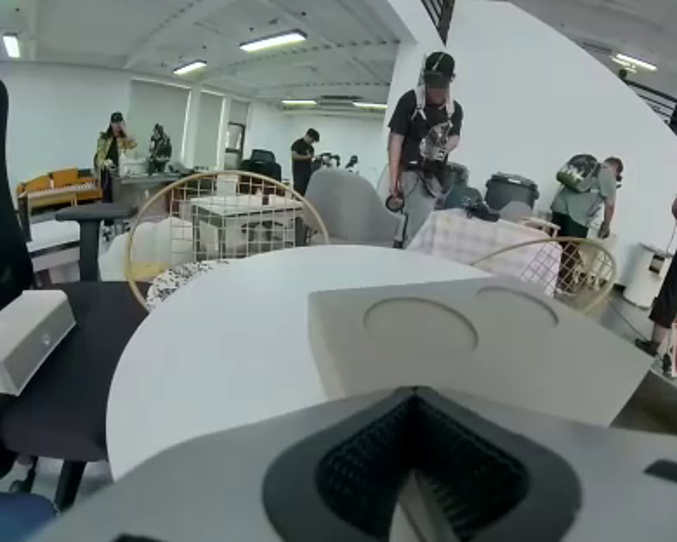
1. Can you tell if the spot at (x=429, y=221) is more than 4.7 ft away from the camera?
no
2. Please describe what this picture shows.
The picture shows a bright indoor room with a round white table holding a pale box-like object in the foreground, with chairs, other tables and several people, some wearing backpacks or similar gear, behind it.
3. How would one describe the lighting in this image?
Bright, with lit ceiling fixtures.
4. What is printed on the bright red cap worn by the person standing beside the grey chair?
The cap is black, not red.
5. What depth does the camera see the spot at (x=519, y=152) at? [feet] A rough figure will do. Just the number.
9
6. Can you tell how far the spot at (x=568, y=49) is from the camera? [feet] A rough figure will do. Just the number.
6
